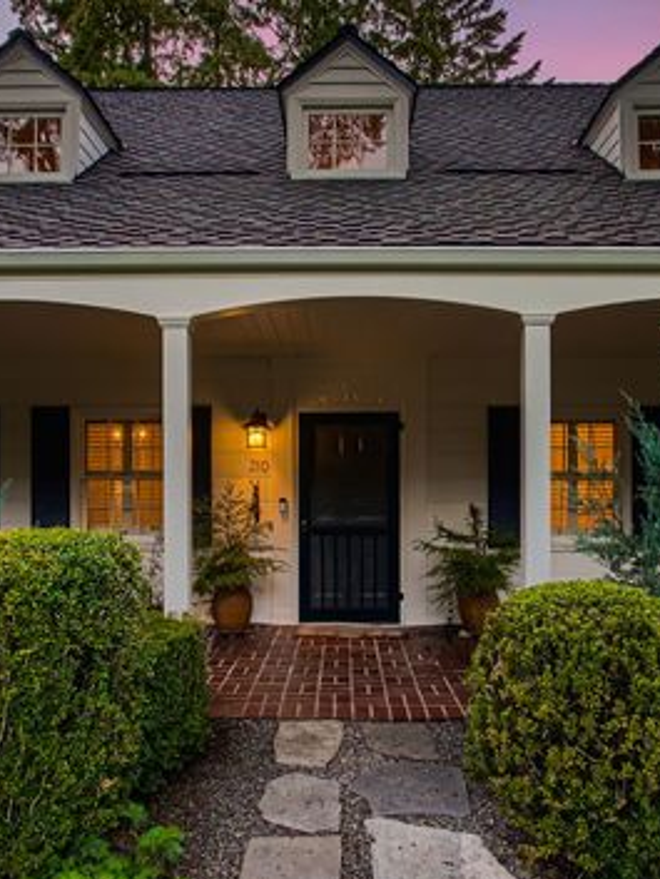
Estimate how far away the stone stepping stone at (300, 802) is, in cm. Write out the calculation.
Endpoints: (259, 802), (341, 802)
Actual span ≈ 37.4 cm
Apparent span = 341 - 259 = 82 px
Focal length ≈ 610 px
Distance from the camera = focal length · actual span / apparent span = 610 · 37.4 / 82 = 278.2 cm
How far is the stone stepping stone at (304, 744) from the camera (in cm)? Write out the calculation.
Endpoints: (273, 744), (341, 744)
Actual span ≈ 36.5 cm
Apparent span = 341 - 273 = 68 px
Distance from the camera = focal length · actual span / apparent span = 610 · 36.5 / 68 = 327.4 cm
